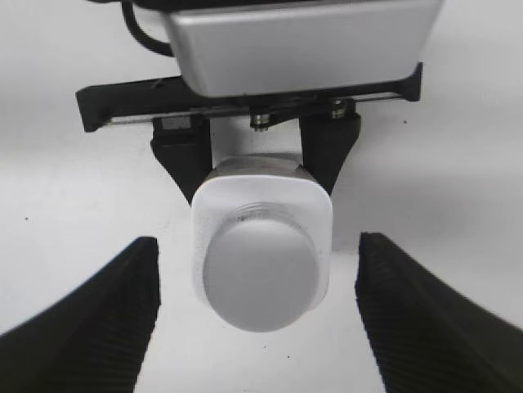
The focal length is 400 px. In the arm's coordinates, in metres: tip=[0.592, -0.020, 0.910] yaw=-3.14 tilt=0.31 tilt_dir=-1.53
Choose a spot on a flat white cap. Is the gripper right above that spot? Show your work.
Flat white cap: pixel (259, 275)
Where the gripper would land: (259, 259)
Offset right in the image ≈ 0.000 m
Offset up in the image ≈ -0.005 m
Image right, in the arm's axes = (cos(yaw), sin(yaw)) = (cos(-3.14), sin(-3.14)) = (-1.000, -0.002)
Image up, in the arm's axes = (-sin(yaw), cos(yaw)) = (0.002, -1.000)
Move = offset right * image right + offset up * image up = 0.000 * (-1.000, -0.002) + (-0.005) * (0.002, -1.000) = (0.000, 0.005) m
Target = tip + move = (0.592, -0.020) + (0.000, 0.005) = (0.592, -0.015) m
Distance to move = sqrt(0.000^2 + 0.005^2) = 0.005 m
Lined up (within 0.02 m)? 0.005 < 0.02, so yes
